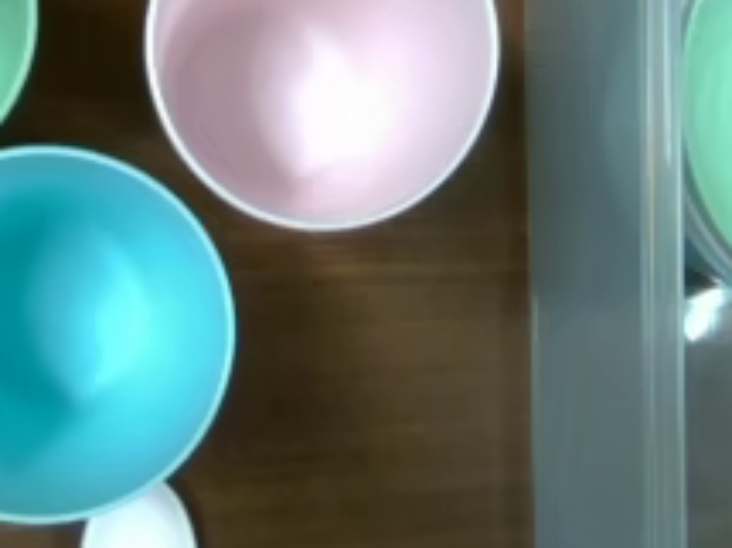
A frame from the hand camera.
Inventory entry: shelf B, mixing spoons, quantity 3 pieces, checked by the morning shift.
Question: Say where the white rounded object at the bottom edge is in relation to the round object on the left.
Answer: Partly under the blue cup or bowl

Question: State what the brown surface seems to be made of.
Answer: Wood, or something wood-look

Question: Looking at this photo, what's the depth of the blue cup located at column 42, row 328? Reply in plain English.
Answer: 11.7in.

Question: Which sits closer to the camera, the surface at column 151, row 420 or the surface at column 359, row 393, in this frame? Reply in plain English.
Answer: It's the surface at column 151, row 420.

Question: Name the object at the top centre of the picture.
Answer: It is a pink cup or bowl.

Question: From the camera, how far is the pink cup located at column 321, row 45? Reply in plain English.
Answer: The camera is 12.3in from the pink cup located at column 321, row 45.

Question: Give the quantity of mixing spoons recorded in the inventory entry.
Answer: The recorded quantity is 3 pieces.

